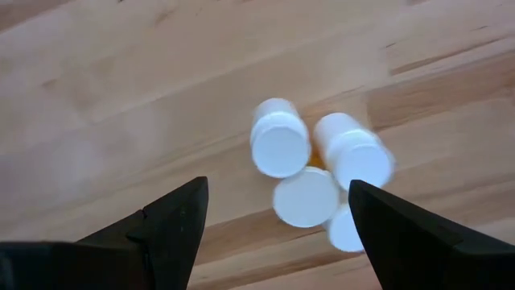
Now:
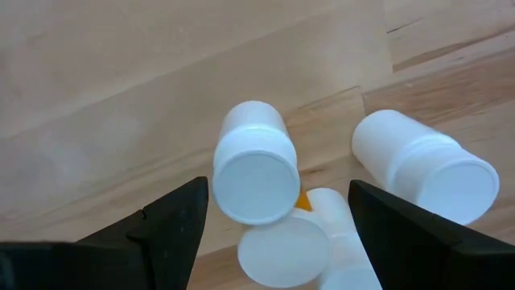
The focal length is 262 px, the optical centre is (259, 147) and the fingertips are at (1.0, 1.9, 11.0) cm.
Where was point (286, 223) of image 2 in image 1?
[304, 176]
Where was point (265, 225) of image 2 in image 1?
[290, 178]
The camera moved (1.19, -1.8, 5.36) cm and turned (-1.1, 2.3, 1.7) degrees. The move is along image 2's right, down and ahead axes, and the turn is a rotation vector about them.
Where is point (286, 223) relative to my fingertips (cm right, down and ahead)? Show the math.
Same point in image 1: (304, 176)
Lens distortion: small
Corrected for the turn = (304, 176) rotated by (1.1, -2.3, -1.7) degrees = (294, 170)
Disparity in y = 170 - 223 = -53 px
Pixels from centre = 170 - 147 = 23 px
Depth = (focal length · move down - pixels from centre · move ahead) / disparity = (262 · (-1.8) - 23 · 5.36) / (-53) = (-471.6 - 123.28) / (-53) = -594.88 / (-53) = 11.2 cm
Right of the camera = (x - centre x) · depth / focal length = (286 - 259) · 11.2 / 262 = 1.2 cm
Down from the camera = (y - centre y) · depth / focal length = (223 - 147) · 11.2 / 262 = 3.2 cm
From the fingertips = (right, down, depth) - fingertips = (1.2, 3.2, 11.2) - (1.0, 1.9, 11.0) = (0.2, 1.3, 0.2) cm
Between the fingers? maybe
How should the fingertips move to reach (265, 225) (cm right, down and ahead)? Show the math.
Same point in image 1: (290, 178)
Lens distortion: small
Corrected for the turn = (290, 178) rotated by (1.1, -2.3, -1.7) degrees = (280, 172)
Disparity in y = 172 - 225 = -53 px
Pixels from centre = 172 - 147 = 25 px
Depth = (focal length · move down - pixels from centre · move ahead) / disparity = (262 · (-1.8) - 25 · 5.36) / (-53) = (-471.6 - 134) / (-53) = -605.6 / (-53) = 11.4 cm
Right of the camera = (x - centre x) · depth / focal length = (265 - 259) · 11.4 / 262 = 0.3 cm
Down from the camera = (y - centre y) · depth / focal length = (225 - 147) · 11.4 / 262 = 3.4 cm
From the fingertips = (right, down, depth) - fingertips = (0.3, 3.4, 11.4) - (1.0, 1.9, 11.0) = (-0.7, 1.5, 0.4) cm
Between the fingers? maybe
